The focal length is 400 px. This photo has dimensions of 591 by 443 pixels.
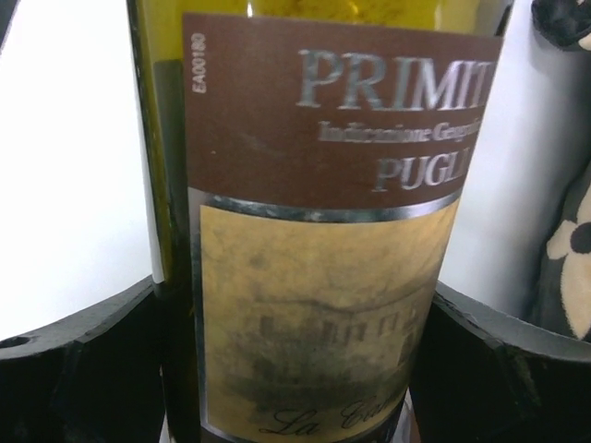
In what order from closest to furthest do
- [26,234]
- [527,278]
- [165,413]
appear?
[165,413], [26,234], [527,278]

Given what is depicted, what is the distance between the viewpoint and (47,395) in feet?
0.208

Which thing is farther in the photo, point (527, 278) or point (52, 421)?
point (527, 278)

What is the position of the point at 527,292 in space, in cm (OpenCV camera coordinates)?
(28.3, 8.6, 48.4)

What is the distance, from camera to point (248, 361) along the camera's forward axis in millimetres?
77

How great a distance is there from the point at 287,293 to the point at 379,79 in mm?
38

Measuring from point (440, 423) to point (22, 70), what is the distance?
0.269 m

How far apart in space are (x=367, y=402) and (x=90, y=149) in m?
0.238

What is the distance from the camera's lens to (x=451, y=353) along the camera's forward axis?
9.4cm

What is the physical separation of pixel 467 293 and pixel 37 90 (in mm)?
429

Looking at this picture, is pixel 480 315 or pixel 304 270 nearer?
pixel 304 270

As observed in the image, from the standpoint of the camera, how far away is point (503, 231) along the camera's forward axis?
432 millimetres

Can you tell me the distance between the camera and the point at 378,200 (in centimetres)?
6.6

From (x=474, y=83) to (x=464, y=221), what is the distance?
36.9 cm

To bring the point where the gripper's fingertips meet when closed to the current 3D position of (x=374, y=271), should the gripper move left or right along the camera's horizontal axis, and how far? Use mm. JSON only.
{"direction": "right", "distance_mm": 17}

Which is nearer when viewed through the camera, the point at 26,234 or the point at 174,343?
the point at 174,343

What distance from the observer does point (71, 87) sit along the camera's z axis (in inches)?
9.39

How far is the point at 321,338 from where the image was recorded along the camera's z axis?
75 mm

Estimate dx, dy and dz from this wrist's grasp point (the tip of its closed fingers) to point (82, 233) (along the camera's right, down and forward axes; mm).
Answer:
(-140, -9, 116)

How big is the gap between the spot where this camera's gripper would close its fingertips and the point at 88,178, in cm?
17.6

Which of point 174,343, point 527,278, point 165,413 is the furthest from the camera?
point 527,278

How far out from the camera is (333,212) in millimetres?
65

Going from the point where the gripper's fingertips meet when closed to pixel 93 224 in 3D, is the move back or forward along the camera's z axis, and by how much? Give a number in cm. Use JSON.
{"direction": "forward", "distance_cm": 11.7}

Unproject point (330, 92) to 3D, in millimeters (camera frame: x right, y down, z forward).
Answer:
(5, -18, 57)

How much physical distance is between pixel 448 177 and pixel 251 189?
0.035 metres

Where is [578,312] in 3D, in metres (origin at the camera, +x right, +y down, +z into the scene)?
(0.240, 0.077, 0.336)

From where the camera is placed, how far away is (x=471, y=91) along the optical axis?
2.53 inches
